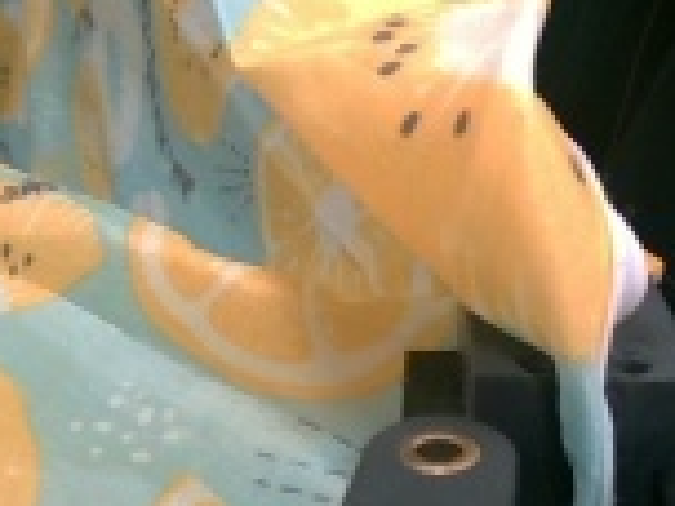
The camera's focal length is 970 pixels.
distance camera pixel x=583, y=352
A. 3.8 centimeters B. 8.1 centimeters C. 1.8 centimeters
B
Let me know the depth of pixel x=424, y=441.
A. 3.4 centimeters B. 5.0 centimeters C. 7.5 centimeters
C
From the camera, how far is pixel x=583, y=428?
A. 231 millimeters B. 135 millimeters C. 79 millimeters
C
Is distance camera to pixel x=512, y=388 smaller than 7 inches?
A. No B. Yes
B
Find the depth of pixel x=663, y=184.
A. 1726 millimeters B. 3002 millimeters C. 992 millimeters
A
